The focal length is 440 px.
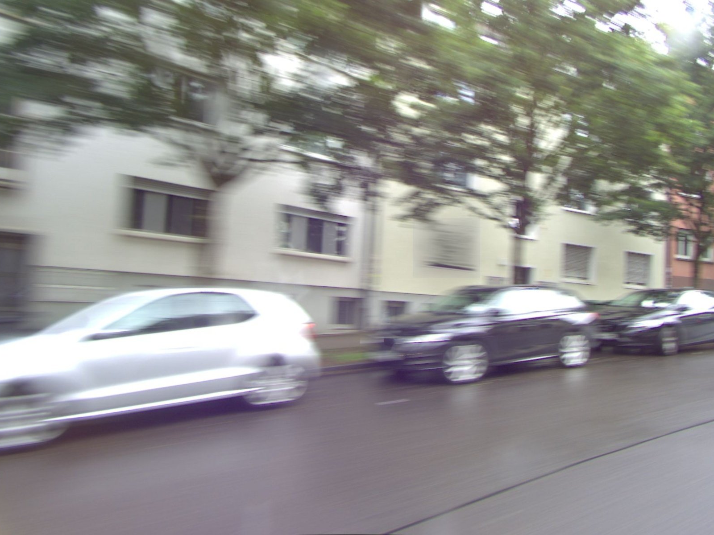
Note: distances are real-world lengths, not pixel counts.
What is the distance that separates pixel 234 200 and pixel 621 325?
9808 millimetres

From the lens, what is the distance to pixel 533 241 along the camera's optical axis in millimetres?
17197

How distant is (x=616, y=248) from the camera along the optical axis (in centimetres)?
1916

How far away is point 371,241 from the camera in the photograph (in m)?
14.3

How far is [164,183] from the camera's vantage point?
35.6ft

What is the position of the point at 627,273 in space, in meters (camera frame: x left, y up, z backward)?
(-12.11, -0.25, -19.77)

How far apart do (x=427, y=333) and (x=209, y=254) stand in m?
3.95

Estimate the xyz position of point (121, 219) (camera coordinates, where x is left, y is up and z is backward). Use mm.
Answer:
(5562, 1100, -10330)

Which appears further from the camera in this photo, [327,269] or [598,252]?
[598,252]

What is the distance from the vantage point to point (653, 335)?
30.6 ft

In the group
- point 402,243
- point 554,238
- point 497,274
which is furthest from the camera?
point 554,238

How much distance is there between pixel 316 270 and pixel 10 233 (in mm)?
7374

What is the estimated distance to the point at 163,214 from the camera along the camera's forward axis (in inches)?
429

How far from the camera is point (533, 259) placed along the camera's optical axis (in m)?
17.2

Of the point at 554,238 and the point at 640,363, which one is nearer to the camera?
the point at 640,363

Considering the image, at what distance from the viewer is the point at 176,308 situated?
5.41 metres

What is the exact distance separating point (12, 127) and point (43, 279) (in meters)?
3.52

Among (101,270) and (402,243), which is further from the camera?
(402,243)

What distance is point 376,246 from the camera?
1440 centimetres

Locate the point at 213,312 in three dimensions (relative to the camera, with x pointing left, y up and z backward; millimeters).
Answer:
(2078, -628, -6315)

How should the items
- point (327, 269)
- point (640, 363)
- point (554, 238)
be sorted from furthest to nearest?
point (554, 238) > point (327, 269) > point (640, 363)

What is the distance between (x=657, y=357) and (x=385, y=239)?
26.7 ft

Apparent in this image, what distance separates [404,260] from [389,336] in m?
8.23
